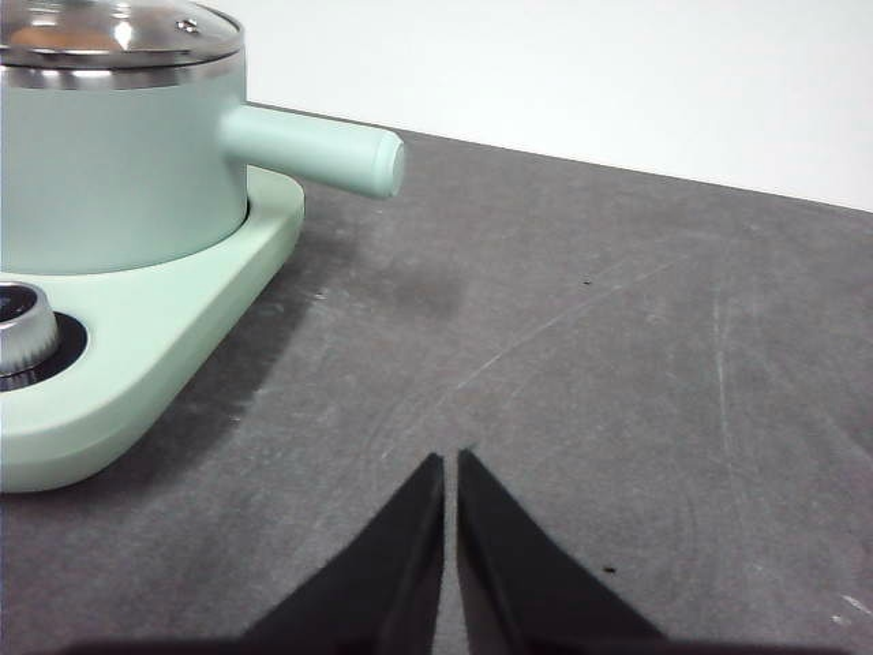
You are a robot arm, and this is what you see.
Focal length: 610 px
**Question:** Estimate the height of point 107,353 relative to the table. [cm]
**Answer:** Roughly 5.6 centimetres.

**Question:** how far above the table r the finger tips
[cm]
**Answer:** Roughly 11.8 centimetres.

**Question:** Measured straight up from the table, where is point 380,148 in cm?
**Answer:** Roughly 11.9 centimetres.

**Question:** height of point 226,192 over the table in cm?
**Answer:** Roughly 8.1 centimetres.

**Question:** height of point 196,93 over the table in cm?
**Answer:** Roughly 13.1 centimetres.

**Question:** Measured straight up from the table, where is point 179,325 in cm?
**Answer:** Roughly 5.5 centimetres.

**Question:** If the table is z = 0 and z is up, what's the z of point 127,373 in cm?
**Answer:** Roughly 5.6 centimetres.

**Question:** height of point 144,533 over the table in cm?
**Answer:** Roughly 0.0 centimetres.

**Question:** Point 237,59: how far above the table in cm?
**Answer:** Roughly 14.0 centimetres.

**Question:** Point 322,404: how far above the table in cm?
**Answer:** Roughly 0.0 centimetres.

